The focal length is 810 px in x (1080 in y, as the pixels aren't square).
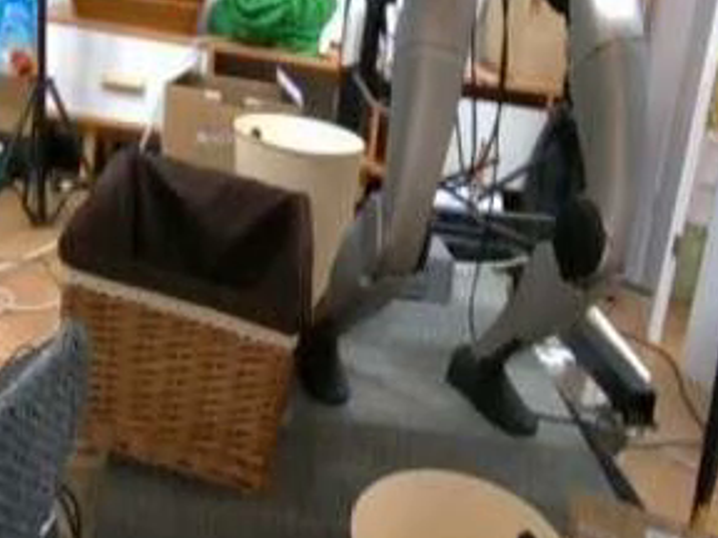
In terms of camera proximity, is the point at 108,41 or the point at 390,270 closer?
the point at 390,270

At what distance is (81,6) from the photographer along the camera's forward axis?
2.296m

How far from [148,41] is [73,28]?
0.207 metres

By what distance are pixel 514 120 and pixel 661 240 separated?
1.949ft

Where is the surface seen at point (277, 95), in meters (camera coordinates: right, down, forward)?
(-0.229, -0.362, 2.301)

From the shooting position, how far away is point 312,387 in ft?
4.460

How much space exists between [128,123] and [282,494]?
4.879 feet

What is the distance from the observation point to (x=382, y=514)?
2.843ft

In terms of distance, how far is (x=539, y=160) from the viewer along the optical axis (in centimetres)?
248.9

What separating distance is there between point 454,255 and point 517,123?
66.7 cm

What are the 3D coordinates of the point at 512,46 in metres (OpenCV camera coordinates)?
(0.466, -0.506, 2.506)

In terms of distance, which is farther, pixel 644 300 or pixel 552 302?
pixel 644 300

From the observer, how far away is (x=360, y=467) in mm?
1200

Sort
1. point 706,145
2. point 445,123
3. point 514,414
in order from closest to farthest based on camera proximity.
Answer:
1. point 445,123
2. point 514,414
3. point 706,145

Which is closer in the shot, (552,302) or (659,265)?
(552,302)

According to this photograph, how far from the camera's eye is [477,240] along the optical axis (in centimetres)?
216.3

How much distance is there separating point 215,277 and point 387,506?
0.625m

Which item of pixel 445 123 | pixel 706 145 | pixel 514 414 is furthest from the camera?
pixel 706 145

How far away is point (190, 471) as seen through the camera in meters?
1.071

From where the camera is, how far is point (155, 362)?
1.031 m

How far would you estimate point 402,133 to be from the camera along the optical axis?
1.116 meters

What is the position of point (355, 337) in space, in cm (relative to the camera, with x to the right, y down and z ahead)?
(-0.8, 10.2, 157.6)

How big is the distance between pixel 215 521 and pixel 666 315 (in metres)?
1.622
